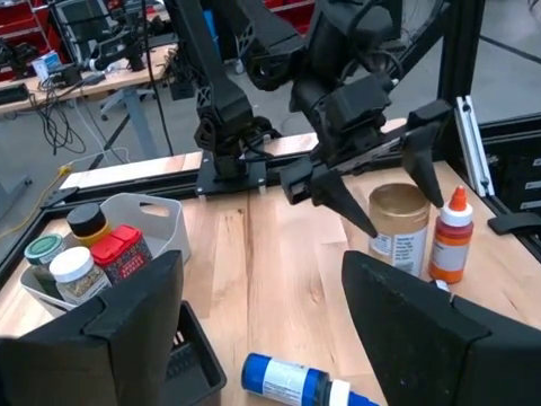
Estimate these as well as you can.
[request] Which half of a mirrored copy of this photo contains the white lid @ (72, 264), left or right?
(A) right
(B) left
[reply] (A) right
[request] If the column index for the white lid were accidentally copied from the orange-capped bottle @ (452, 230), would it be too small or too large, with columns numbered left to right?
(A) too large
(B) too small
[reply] (A) too large
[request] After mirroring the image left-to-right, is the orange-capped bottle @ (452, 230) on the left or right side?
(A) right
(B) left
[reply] (B) left
